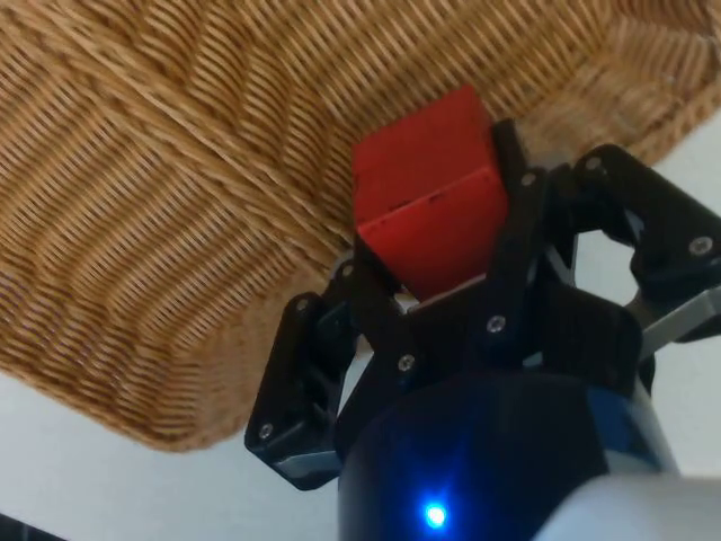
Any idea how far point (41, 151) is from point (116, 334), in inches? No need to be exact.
5 in
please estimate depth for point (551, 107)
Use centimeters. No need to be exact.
32 cm
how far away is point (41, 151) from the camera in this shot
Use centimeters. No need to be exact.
35 cm
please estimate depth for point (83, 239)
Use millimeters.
388 mm
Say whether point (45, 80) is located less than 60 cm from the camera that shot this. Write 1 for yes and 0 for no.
1
